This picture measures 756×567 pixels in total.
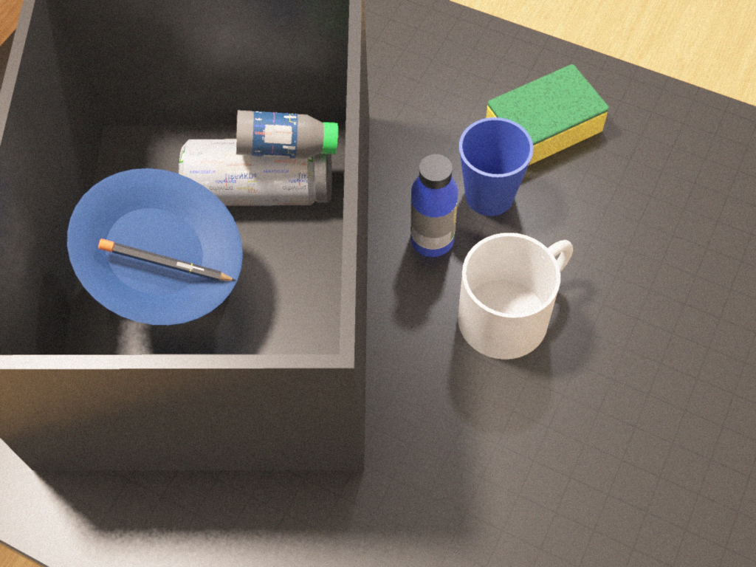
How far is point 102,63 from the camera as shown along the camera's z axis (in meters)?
1.00

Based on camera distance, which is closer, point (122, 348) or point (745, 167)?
point (122, 348)

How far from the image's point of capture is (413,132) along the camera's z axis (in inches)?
42.44

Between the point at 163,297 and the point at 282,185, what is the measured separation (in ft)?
0.57

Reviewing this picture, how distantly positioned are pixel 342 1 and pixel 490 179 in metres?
0.22

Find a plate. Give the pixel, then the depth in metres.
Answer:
[159, 229], 0.917 metres

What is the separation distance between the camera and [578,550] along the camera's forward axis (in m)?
0.85

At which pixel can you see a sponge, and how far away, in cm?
(553, 111), 103.8 cm

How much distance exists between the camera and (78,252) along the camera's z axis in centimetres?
86.7

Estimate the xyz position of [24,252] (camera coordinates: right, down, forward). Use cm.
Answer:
(-30.3, -2.7, 85.6)

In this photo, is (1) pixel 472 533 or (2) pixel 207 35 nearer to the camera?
(1) pixel 472 533

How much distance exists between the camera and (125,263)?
0.89 meters

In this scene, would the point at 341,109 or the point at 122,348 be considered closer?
the point at 122,348

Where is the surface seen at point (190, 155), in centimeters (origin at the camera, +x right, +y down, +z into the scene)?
(-18.4, -12.6, 98.3)

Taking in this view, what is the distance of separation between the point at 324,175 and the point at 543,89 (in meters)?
0.26

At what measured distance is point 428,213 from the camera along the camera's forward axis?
0.93 m

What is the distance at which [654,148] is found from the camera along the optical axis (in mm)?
1060

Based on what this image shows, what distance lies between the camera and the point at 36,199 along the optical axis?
2.902ft

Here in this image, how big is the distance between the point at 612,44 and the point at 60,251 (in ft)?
5.37
